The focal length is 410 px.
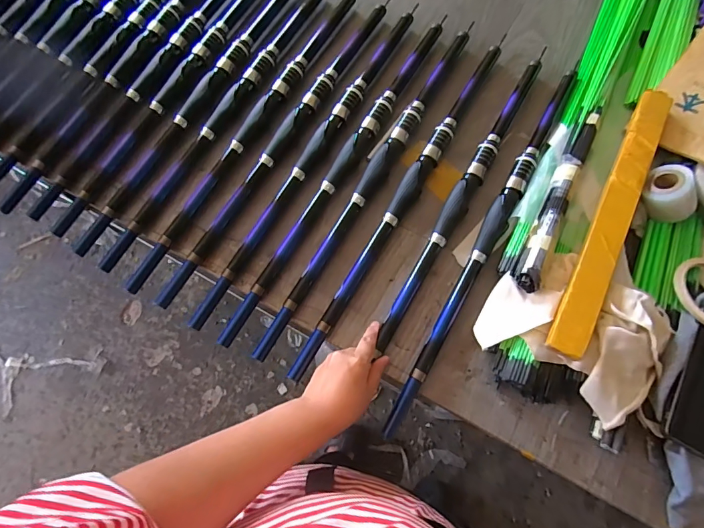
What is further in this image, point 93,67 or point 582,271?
point 93,67

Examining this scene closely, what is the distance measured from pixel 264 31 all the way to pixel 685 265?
0.694 m

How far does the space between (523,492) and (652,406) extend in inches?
34.03

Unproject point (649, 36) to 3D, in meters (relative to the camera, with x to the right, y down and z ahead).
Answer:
(0.458, -0.350, 0.634)

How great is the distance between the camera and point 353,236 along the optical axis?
567mm

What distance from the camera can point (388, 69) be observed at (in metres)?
0.652

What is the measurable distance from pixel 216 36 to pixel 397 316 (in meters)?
0.543

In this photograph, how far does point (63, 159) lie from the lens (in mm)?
612

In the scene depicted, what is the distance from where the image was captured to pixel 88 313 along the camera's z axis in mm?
1388

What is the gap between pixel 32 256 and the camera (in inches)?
57.56

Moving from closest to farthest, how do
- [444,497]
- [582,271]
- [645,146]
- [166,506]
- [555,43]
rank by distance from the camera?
[166,506], [582,271], [645,146], [555,43], [444,497]

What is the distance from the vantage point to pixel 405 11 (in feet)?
2.255

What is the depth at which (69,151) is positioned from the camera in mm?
617

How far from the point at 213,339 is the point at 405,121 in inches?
40.05

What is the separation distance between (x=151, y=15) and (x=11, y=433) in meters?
1.297

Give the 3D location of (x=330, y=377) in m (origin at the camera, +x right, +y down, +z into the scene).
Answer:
(-0.024, 0.123, 0.448)

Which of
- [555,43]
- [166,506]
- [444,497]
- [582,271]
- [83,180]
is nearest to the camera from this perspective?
[166,506]

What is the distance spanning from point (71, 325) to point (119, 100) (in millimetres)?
1039

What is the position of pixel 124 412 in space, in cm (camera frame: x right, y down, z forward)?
(-70.6, 46.1, 127.8)

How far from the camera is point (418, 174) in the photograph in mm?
568

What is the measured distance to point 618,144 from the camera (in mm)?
559

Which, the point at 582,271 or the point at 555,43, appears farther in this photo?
the point at 555,43

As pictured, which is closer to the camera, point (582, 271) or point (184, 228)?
point (582, 271)
